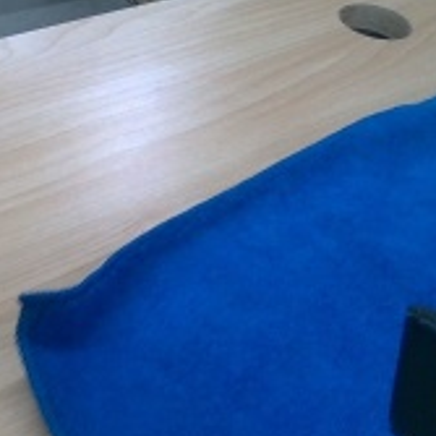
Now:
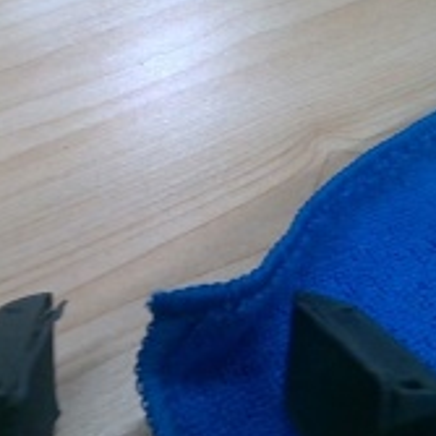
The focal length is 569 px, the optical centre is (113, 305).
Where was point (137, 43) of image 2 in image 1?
[41, 155]
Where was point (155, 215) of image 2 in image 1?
[39, 268]
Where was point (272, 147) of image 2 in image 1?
[118, 227]
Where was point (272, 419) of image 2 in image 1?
[89, 382]
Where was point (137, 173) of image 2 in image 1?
[30, 242]
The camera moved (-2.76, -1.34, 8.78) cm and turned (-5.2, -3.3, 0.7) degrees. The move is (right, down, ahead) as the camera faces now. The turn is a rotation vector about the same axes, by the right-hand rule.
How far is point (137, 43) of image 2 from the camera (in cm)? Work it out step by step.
Same point in image 1: (41, 155)
Lens distortion: small
Corrected for the turn = (41, 155) rotated by (5.2, 3.3, -0.7) degrees = (70, 100)
Disparity in x = 70 - 137 = -67 px
Pixels from centre = 70 - 113 = -43 px
Depth = (focal length × move right - pixels from centre × move ahead) / disparity = (569 × (-2.76) - (-43) × 8.78) / (-67) = (-1570.44 - (-377.54)) / (-67) = -1192.9 / (-67) = 17.8 cm
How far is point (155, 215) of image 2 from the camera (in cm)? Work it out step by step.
Same point in image 1: (39, 268)
Lens distortion: small
Corrected for the turn = (39, 268) rotated by (5.2, 3.3, -0.7) degrees = (71, 217)
Disparity in x = 71 - 155 = -84 px
Pixels from centre = 71 - 113 = -42 px
Depth = (focal length × move right - pixels from centre × move ahead) / disparity = (569 × (-2.76) - (-42) × 8.78) / (-84) = (-1570.44 - (-368.76)) / (-84) = -1201.68 / (-84) = 14.3 cm
